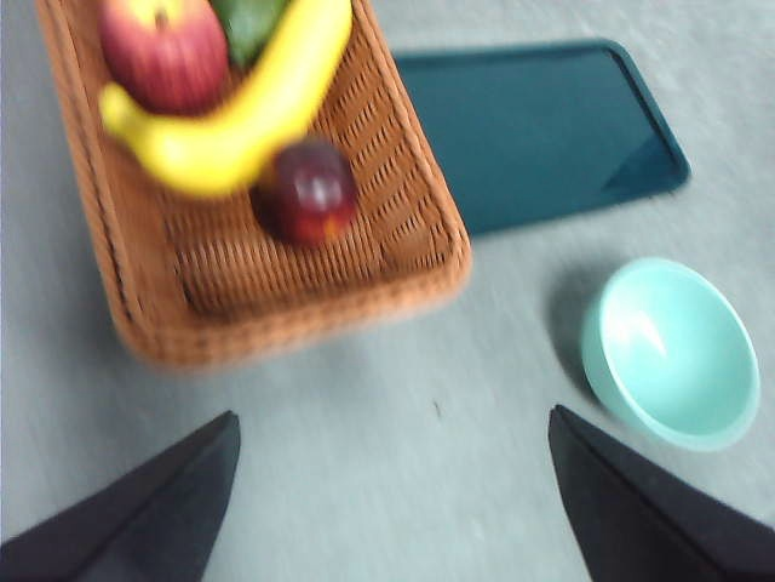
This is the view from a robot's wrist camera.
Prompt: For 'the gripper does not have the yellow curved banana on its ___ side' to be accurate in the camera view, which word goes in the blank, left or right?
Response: right

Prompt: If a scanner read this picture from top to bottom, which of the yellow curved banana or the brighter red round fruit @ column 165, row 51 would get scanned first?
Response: the brighter red round fruit

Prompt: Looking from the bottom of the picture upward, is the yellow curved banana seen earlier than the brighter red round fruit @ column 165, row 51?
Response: yes

